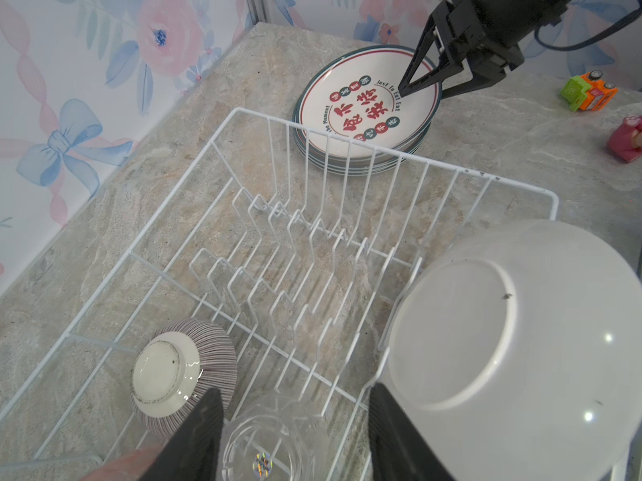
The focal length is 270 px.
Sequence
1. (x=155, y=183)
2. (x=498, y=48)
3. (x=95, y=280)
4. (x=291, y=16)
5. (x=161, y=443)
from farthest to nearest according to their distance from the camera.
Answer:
(x=291, y=16)
(x=155, y=183)
(x=95, y=280)
(x=498, y=48)
(x=161, y=443)

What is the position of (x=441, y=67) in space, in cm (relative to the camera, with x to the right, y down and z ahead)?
(13.1, -18.0, 32.2)

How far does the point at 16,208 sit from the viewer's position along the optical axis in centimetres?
36.5

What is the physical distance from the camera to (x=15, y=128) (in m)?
0.339

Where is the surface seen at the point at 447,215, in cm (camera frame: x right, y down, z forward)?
(16.0, -3.0, 37.1)

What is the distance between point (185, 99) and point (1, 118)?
0.278m

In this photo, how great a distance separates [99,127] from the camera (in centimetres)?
43.3

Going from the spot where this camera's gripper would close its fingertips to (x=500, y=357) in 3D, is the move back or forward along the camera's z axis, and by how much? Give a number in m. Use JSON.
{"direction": "forward", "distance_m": 0.068}

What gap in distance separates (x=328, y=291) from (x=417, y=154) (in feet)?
0.769

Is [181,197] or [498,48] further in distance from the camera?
[181,197]

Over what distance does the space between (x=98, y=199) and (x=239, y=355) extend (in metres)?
0.369

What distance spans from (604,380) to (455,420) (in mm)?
69

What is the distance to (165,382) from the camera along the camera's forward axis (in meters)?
0.221

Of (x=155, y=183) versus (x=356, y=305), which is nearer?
(x=356, y=305)

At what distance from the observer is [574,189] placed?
1.229 feet

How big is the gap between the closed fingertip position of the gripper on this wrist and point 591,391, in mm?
136

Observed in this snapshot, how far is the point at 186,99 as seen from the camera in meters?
0.521

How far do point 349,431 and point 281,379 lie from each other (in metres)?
0.083

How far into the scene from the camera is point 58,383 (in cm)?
30.3

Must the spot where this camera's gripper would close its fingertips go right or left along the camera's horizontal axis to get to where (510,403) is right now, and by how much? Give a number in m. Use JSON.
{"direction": "right", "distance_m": 0.107}

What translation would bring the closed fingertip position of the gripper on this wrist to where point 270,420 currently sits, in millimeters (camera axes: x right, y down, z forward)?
(-24, 66, 94)

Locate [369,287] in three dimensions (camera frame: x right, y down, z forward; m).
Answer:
(0.056, 0.054, 0.335)

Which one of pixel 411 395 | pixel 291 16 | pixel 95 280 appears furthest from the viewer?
pixel 291 16

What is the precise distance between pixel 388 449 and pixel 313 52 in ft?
2.029

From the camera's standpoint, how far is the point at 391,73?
442 millimetres

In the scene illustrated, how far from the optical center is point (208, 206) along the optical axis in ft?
1.330

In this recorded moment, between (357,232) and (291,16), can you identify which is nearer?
(357,232)
